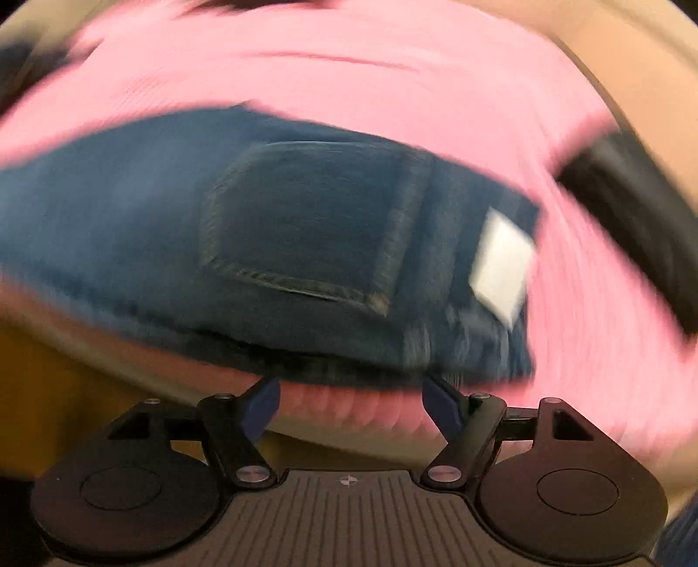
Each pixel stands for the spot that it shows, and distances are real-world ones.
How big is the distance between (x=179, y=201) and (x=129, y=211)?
0.050m

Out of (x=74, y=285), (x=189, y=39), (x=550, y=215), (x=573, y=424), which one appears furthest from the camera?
(x=189, y=39)

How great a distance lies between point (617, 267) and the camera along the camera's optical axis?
0.911 ft

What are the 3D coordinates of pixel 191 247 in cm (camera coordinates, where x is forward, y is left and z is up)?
(22.2, 11.1, 3.7)

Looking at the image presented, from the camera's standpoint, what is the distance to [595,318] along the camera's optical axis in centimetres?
24.4

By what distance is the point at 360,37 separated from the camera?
1.445 ft

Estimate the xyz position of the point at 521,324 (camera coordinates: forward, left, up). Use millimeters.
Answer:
(232, -147, -22)

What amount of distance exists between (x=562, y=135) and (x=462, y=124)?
21.8 centimetres

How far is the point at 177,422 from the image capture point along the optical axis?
0.076 m

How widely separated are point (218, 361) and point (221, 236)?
0.091 meters

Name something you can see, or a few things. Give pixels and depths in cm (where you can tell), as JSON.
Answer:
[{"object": "dark strip", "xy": [628, 217]}, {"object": "white label", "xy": [501, 271], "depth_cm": 24.4}, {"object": "back pocket", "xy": [301, 227]}]

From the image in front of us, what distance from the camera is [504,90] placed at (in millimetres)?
418

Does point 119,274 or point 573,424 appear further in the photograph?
point 119,274

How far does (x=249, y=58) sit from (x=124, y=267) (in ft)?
1.205

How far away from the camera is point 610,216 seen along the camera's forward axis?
0.302 m

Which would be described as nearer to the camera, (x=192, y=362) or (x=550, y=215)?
(x=192, y=362)

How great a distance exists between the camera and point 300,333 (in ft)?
0.678

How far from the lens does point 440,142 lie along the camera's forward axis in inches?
12.49
